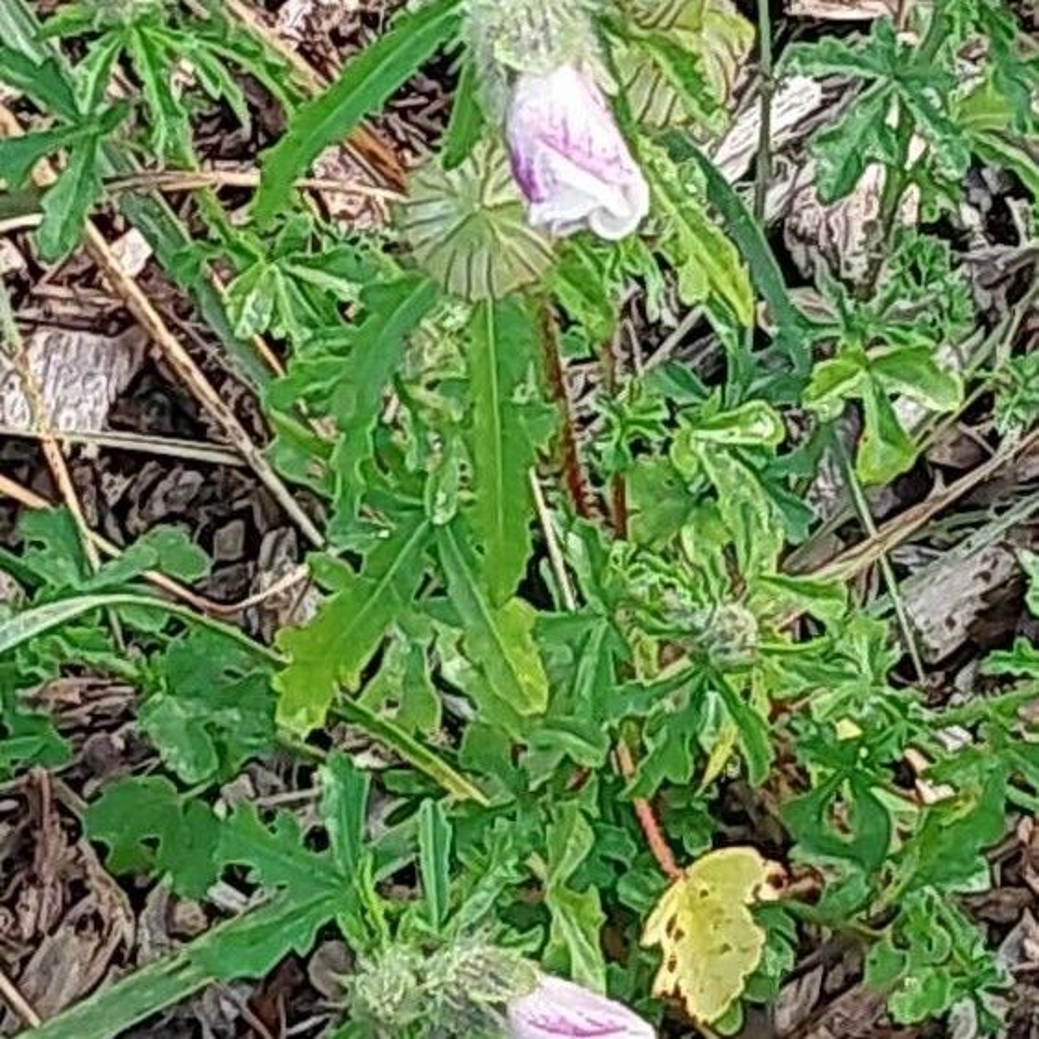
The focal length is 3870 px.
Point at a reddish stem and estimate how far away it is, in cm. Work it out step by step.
Pixel: (565, 419)
Edges: (543, 305), (587, 519)
Size in pixels = sqrt((587 - 543)^2 + (519 - 305)^2) = 218 px
Physical size ≈ 4.2 cm
Depth = focal length * physical size / size in pixels = 3870 * 4.2 / 218 = 74.6 cm
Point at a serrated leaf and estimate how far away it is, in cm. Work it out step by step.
Pixel: (502, 443)
Edges: (502, 303), (502, 602)
Size in pixels = 602 - 303 = 299 px
Physical size ≈ 4.8 cm
Depth = focal length * physical size / size in pixels = 3870 * 4.8 / 299 = 62.1 cm
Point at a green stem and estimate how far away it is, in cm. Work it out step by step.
Pixel: (883, 558)
Edges: (831, 429), (925, 680)
Size in pixels = sqrt((925 - 831)^2 + (680 - 429)^2) = 268 px
Physical size ≈ 5.6 cm
Depth = focal length * physical size / size in pixels = 3870 * 5.6 / 268 = 80.9 cm
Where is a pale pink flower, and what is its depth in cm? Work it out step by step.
Pixel: (573, 155)
Edges: (526, 72), (615, 237)
Size in pixels = sqrt((615 - 526)^2 + (237 - 72)^2) = 187 px
Physical size ≈ 2.9 cm
Depth = focal length * physical size / size in pixels = 3870 * 2.9 / 187 = 60.0 cm
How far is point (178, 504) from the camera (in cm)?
90.5
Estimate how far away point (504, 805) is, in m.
0.748
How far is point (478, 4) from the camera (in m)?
0.611
